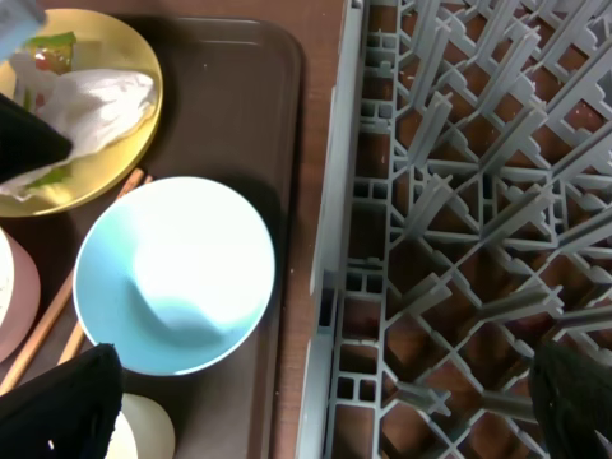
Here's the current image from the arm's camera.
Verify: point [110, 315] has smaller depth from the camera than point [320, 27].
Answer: yes
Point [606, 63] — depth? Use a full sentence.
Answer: Point [606, 63] is at a depth of 25.0 centimeters.
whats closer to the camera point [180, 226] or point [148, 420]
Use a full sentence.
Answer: Comparing point [180, 226] and point [148, 420], the smaller distance from the camera belongs to point [148, 420].
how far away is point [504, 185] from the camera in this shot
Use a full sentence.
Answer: From the viewpoint of this photo, point [504, 185] is 29.3 centimeters away.
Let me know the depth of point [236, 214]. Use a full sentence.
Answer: In this image, the depth of point [236, 214] is roughly 26.8 centimeters.
